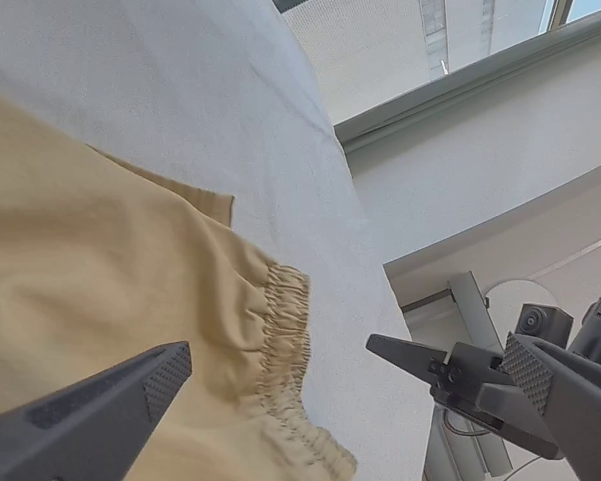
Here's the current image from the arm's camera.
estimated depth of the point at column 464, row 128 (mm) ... 1779
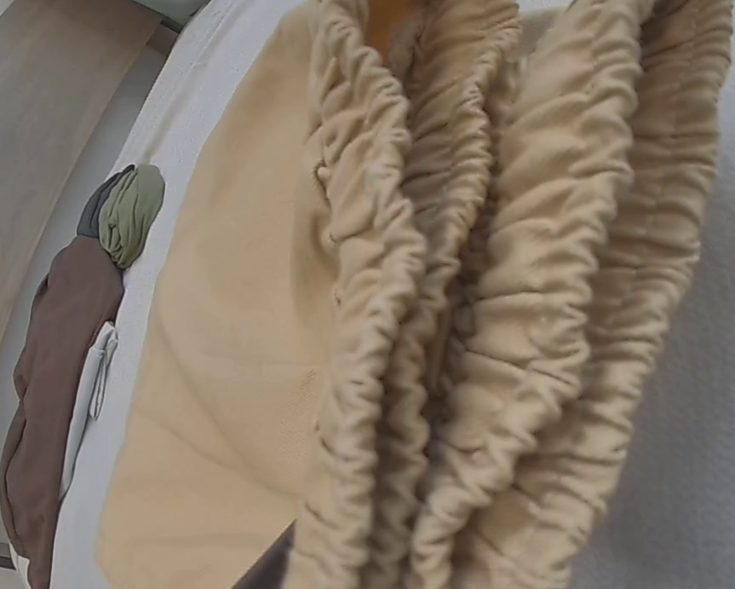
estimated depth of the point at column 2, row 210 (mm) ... 795
